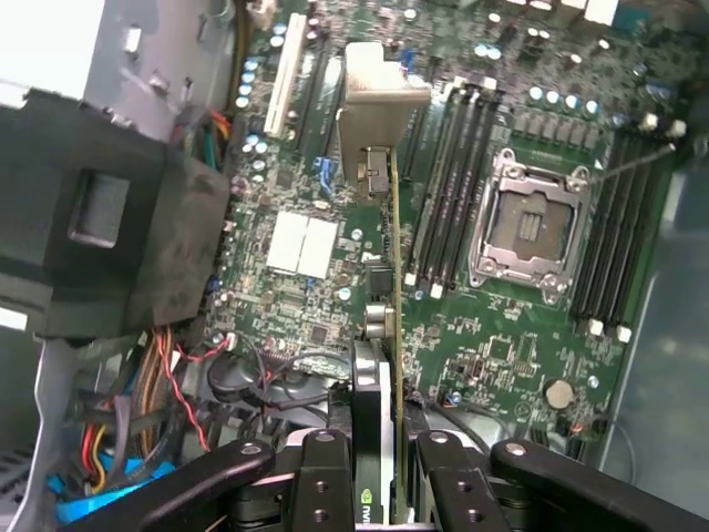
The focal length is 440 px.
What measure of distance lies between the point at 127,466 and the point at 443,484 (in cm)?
20.2

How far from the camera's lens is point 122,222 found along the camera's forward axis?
0.653 ft

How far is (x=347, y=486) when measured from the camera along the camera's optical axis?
0.08m

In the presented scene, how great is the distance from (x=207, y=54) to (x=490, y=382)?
298mm

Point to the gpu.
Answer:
(394, 277)

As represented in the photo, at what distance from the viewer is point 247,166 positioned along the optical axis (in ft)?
1.05

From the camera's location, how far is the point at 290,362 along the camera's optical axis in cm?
32.0

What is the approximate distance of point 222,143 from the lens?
298 millimetres

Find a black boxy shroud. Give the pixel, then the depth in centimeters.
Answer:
(110, 233), 19.7 centimeters

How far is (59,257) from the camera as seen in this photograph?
0.18 meters

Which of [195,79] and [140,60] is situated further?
[195,79]

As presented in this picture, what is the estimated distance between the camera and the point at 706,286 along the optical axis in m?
0.26

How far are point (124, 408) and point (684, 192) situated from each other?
14.78 inches

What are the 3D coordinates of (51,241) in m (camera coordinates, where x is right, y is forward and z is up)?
(-0.126, 0.180, 0.013)

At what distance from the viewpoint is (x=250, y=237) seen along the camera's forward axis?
1.061ft

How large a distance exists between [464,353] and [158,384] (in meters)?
0.21

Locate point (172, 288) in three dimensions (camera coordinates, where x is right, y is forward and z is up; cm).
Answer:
(-10.5, 25.2, -1.0)

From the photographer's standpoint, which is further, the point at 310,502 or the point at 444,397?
the point at 444,397

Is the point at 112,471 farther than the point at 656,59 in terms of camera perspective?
No
